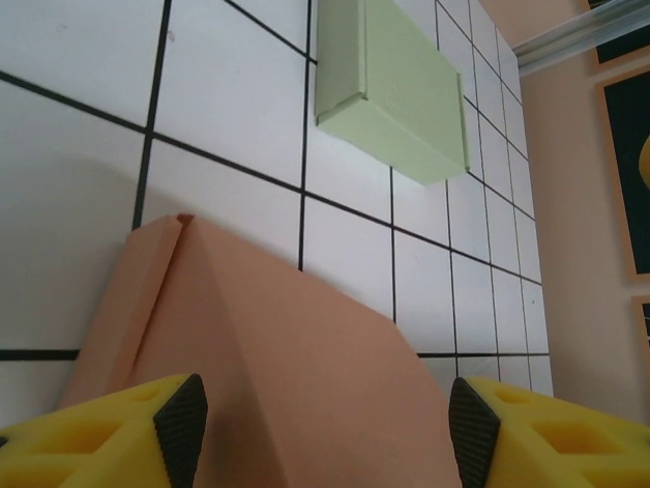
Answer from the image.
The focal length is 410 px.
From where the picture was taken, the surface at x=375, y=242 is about 12.2in away.
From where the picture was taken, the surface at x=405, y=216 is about 13.7in away.
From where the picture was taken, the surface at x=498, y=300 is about 18.5in away.
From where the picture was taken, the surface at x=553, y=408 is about 2.9in away.
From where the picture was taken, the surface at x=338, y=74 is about 10.5in away.
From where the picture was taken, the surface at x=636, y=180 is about 23.8in away.
